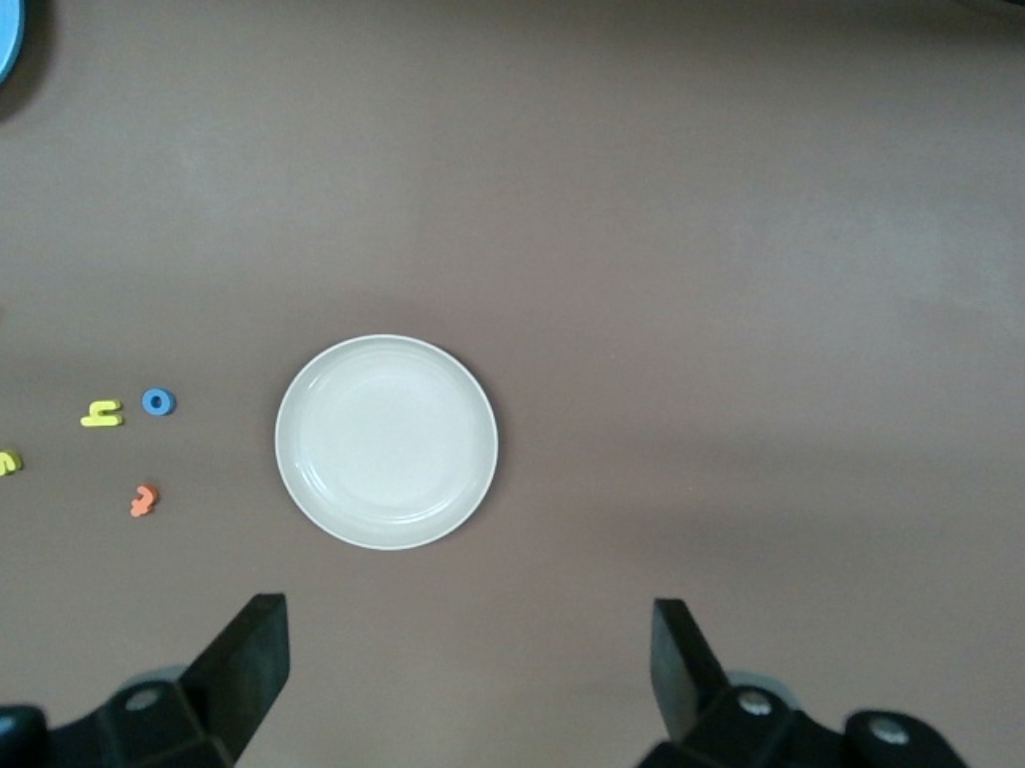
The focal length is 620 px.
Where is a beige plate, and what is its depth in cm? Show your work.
Position in the image: (388, 442)
Edge pixels: (274, 442), (498, 442)
Apparent span = 498 - 274 = 224 px
Physical span ≈ 20.1 cm
Distance = focal length * physical span / apparent span = 620 * 20.1 / 224 = 55.6 cm
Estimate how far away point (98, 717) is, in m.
0.103
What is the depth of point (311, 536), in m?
0.592
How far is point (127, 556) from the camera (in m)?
0.594
